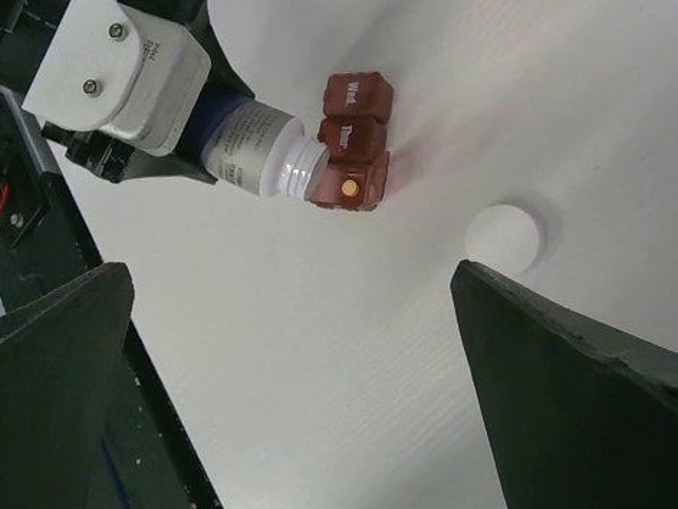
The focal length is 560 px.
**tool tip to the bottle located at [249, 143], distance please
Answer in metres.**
0.169 m in a straight line.

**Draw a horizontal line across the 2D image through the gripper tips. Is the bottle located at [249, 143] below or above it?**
The bottle located at [249, 143] appears above the gripper tips in the 2D image.

